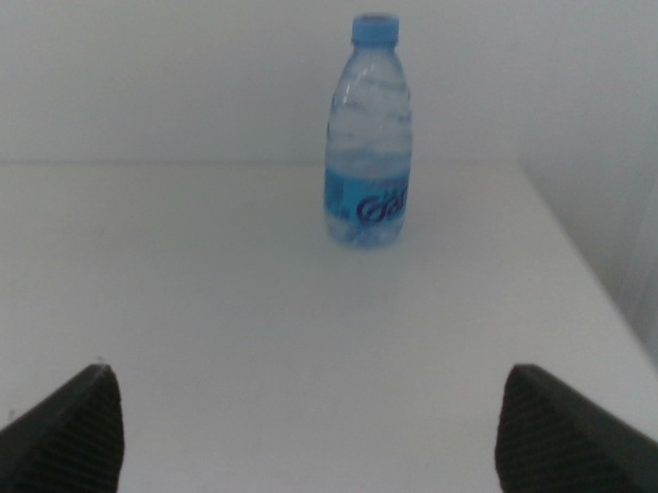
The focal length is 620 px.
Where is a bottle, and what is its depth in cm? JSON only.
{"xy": [368, 155], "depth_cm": 44.4}
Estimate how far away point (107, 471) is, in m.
0.111
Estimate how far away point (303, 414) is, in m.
0.336
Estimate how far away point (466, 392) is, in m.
0.350
